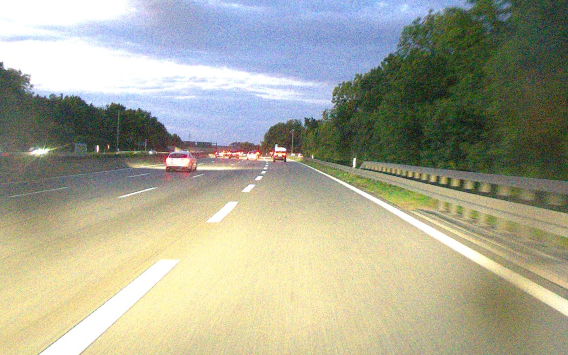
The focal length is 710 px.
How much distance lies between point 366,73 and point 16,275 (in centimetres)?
5452

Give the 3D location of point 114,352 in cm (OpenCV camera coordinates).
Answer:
(-132, 130, 568)

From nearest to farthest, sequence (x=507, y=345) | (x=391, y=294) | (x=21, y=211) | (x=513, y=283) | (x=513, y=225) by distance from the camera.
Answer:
(x=507, y=345)
(x=391, y=294)
(x=513, y=283)
(x=513, y=225)
(x=21, y=211)

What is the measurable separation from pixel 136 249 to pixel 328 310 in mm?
5059

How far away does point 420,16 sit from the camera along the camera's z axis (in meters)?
45.3

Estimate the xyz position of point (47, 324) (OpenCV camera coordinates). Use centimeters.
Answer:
(-212, 125, 652)

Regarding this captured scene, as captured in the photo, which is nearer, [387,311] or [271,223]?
[387,311]

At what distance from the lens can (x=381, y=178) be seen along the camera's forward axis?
28.9 metres

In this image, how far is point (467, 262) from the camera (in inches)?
398

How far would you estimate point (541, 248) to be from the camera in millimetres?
10999

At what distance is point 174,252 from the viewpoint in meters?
11.1

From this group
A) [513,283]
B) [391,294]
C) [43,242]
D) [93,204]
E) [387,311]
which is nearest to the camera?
[387,311]

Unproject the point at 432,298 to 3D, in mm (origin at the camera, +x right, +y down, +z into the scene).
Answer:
(1593, 1231, 7597)

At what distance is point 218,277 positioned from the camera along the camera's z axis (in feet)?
29.2

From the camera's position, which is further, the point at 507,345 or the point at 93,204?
the point at 93,204

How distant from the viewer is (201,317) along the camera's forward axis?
6742mm

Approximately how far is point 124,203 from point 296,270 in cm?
1306

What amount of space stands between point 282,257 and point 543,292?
4000 millimetres

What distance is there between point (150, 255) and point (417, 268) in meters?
3.94

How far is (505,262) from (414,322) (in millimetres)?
4197

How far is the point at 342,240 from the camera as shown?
1269 cm

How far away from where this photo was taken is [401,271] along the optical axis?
9.30 m

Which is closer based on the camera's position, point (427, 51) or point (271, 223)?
point (271, 223)
